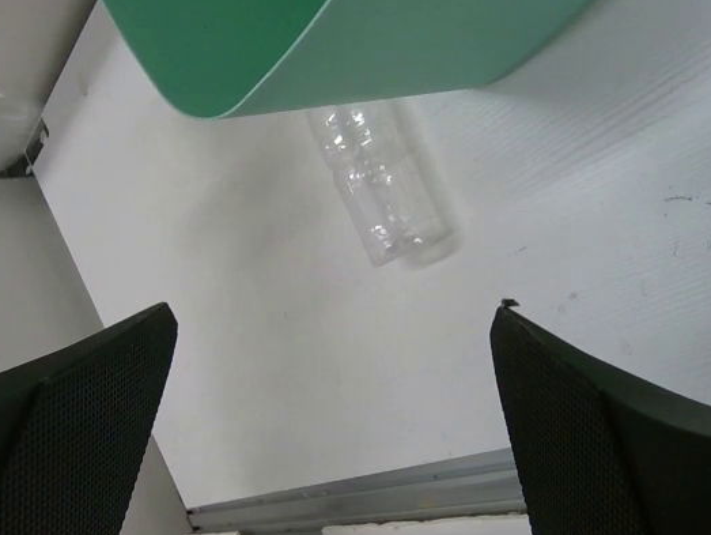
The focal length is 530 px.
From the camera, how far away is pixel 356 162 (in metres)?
0.508

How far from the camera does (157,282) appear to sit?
2.584ft

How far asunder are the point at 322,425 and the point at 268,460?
5.54 inches

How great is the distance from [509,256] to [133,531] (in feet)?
2.792

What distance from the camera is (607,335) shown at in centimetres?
40.5

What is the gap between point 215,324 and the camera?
722 mm

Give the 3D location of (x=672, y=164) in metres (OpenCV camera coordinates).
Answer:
(0.210, -0.069, 0.349)

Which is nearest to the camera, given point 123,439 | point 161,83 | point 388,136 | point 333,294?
point 123,439

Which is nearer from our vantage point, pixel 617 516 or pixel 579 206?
pixel 617 516

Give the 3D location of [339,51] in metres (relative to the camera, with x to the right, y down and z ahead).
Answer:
(-0.007, -0.089, 0.217)

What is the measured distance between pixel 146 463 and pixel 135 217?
1.563 ft

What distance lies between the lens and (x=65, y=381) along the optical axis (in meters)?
0.095

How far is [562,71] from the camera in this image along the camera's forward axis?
0.375 metres

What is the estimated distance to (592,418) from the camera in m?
0.086

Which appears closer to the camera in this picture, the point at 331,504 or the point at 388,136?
the point at 388,136

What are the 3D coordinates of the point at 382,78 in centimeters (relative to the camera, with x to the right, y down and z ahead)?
(1.4, -9.8, 27.4)

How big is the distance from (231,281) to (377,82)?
0.447m

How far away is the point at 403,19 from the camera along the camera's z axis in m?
0.224

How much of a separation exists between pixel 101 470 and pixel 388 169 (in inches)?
16.12

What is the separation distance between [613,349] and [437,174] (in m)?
0.197

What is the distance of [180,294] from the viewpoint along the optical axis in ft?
2.483

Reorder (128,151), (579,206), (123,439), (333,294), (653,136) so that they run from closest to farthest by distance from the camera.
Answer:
(123,439) < (653,136) < (579,206) < (333,294) < (128,151)

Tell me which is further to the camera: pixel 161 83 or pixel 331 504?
pixel 331 504
